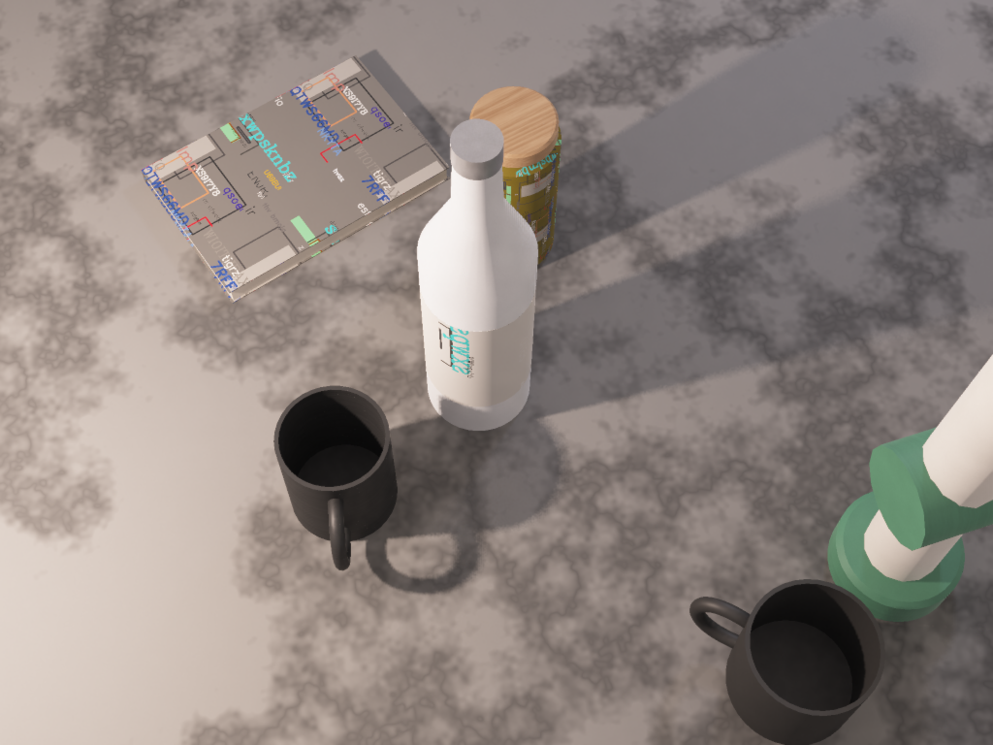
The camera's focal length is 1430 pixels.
Based on this photo, what's the distance between the bottle at pixel (477, 289) and the spot at pixel (511, 189)? Use centimetres. Around 15.1 centimeters, point to point.
How far away does the spot at pixel (889, 435) sit from the point where this was shot? Use centimetres. 104.8 centimeters, roughly.
Could you estimate how far the bottle at pixel (477, 289) is from the camera? Use centimetres. The bottle at pixel (477, 289) sits about 87.5 centimeters away.
Now determine: the mug at pixel (798, 659) or the book at pixel (295, 177), which is farther from the camera? Farther: the book
the spot at pixel (59, 679) or the spot at pixel (227, 205) nearer to camera The spot at pixel (59, 679).
Camera distance of the spot at pixel (511, 189)? Use centimetres. Around 100.3 centimeters.
How far from the camera would you say the spot at pixel (5, 172) is? Use centimetres. Around 114.8 centimeters.
